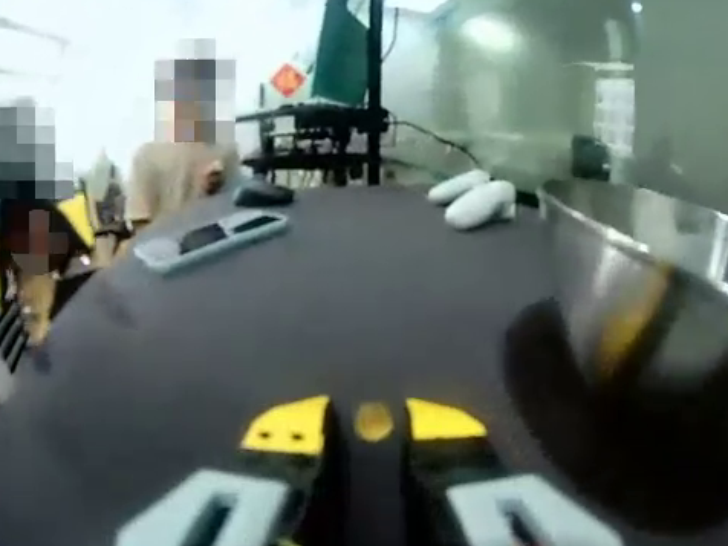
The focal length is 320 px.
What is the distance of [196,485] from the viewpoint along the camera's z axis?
53 mm

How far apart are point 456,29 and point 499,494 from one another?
3.518 feet

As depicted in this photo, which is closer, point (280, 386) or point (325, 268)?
point (280, 386)

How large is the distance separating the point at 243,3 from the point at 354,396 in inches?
142.06

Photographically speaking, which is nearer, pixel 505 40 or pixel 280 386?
pixel 280 386

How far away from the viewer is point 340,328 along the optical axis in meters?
0.18

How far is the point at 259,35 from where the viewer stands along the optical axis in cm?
243.6

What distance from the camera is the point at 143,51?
2.02 meters

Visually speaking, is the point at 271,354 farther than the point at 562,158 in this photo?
No

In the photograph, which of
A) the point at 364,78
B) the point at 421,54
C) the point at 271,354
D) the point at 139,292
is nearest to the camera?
the point at 271,354

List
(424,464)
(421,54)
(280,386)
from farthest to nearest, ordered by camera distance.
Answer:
(421,54)
(280,386)
(424,464)

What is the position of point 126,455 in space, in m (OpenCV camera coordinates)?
(-0.096, 0.076, 0.088)

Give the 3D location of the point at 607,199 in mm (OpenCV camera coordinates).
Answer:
(141, -40, 143)

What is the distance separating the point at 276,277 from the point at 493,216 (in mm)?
290

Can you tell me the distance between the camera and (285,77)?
10.602 feet

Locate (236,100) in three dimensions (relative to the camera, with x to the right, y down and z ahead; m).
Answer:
(-1.349, -1.788, 2.817)

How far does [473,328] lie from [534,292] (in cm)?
7.7

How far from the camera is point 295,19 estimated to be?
7.974 feet

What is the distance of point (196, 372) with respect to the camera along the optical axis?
0.462 ft

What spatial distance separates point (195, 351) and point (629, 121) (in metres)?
0.62

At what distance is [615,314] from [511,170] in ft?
2.43

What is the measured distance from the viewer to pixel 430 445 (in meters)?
0.08

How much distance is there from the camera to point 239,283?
230 mm
